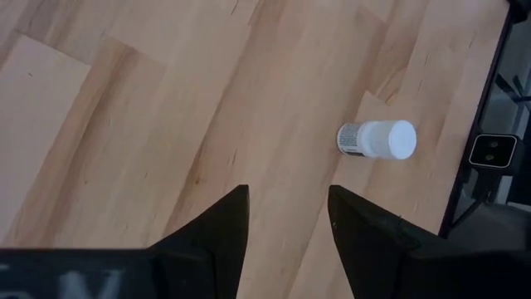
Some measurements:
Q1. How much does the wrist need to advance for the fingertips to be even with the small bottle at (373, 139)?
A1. 13.0 centimetres

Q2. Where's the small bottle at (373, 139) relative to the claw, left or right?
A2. Right

